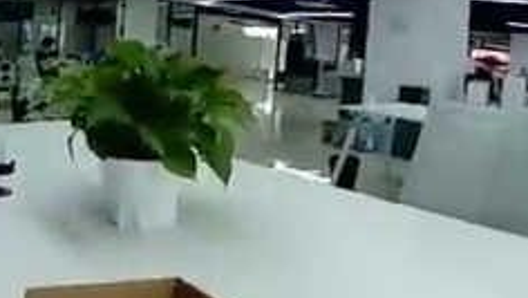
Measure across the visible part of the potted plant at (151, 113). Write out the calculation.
Real size ≈ 24.4 cm
Edges: (111, 47), (190, 177)
Size in the image = sqrt((190 - 111)^2 + (177 - 47)^2) = 152 px
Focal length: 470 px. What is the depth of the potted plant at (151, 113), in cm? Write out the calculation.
Depth = focal length * real size / size in the image = 470 * 24.4 / 152 = 75.4 cm
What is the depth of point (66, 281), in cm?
59.3
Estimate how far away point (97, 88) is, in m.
0.733
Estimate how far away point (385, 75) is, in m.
4.942
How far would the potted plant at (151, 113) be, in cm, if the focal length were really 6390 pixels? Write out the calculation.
Depth = focal length * real size / size in the image = 6390 * 24.4 / 152 = 1025.8 cm
